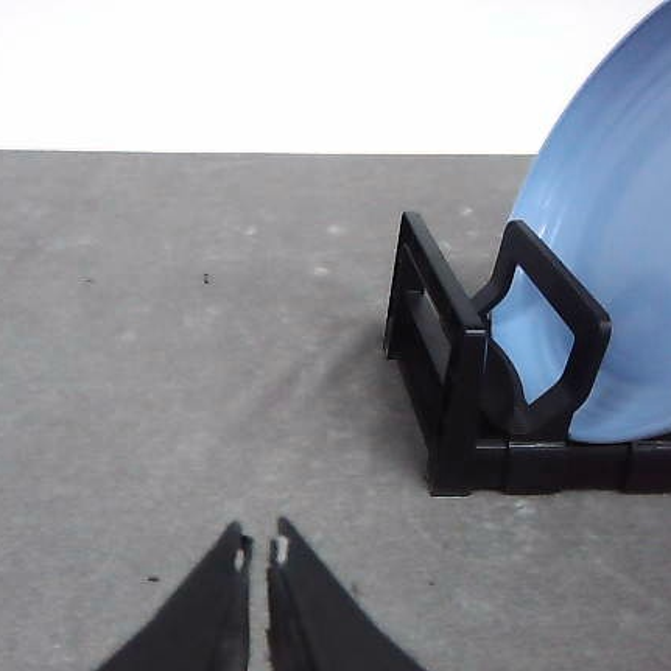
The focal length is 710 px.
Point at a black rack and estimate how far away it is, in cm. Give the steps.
Location: (491, 439)
Opposite edges: (561, 262), (561, 489)
Size in pixels = 489 - 262 = 227 px
Physical size ≈ 9.6 cm
Depth = focal length * physical size / size in pixels = 710 * 9.6 / 227 = 30.0 cm
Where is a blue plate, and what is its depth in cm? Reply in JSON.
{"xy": [629, 193], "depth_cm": 34.1}
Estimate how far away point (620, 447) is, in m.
0.286
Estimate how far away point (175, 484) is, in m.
0.301
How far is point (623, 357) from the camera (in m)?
0.311
